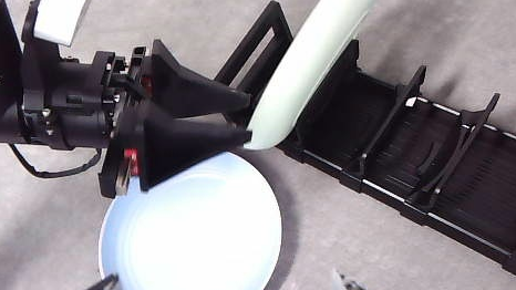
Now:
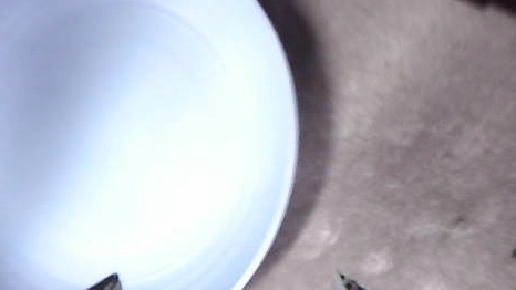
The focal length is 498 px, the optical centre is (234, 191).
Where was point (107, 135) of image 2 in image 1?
[194, 236]
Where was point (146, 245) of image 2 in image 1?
[207, 288]
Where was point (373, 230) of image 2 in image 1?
[313, 284]
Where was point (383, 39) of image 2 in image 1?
[320, 203]
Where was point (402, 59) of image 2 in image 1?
[327, 211]
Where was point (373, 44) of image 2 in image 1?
[316, 205]
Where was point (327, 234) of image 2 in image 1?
[293, 285]
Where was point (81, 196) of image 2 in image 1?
[177, 264]
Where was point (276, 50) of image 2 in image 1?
[274, 202]
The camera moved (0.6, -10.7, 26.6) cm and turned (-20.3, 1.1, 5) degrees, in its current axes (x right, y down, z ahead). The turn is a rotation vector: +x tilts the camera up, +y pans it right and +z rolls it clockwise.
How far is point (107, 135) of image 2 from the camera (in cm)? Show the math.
Match in image 1: (194, 236)
Lens distortion: small
Without the rotation = (194, 236) rotated by (20.3, -1.1, -5) degrees = (179, 60)
Shift in y = 60 - 135 = -75 px
Pixels from centre = 60 - 191 = -131 px
Depth = (focal length * move down - pixels from centre * move ahead) / shift = (498 * (-10.7) - (-131) * 26.6) / (-75) = (-5328.6 - (-3484.6)) / (-75) = -1844 / (-75) = 24.6 cm
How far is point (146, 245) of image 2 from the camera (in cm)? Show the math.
Match in image 1: (207, 288)
Lens distortion: small
Without the rotation = (207, 288) rotated by (20.3, -1.1, -5) degrees = (198, 112)
Shift in y = 112 - 245 = -133 px
Pixels from centre = 112 - 191 = -79 px
Depth = (focal length * move down - pixels from centre * move ahead) / shift = (498 * (-10.7) - (-79) * 26.6) / (-133) = (-5328.6 - (-2101.4)) / (-133) = -3227.2 / (-133) = 24.3 cm
